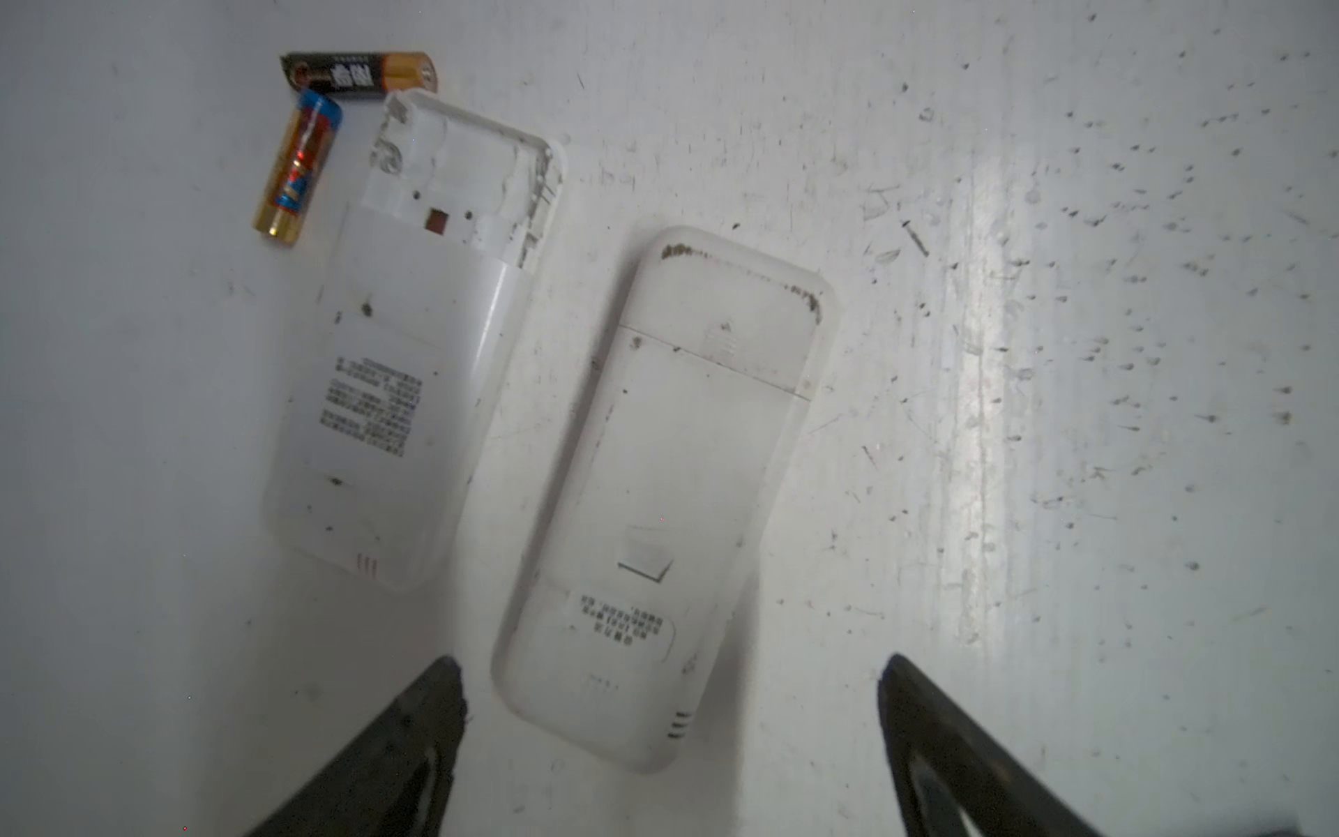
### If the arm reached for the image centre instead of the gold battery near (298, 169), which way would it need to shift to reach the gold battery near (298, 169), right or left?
left

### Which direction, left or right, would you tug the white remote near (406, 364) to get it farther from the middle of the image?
left

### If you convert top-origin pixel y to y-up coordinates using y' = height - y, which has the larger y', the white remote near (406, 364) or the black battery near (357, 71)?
the black battery

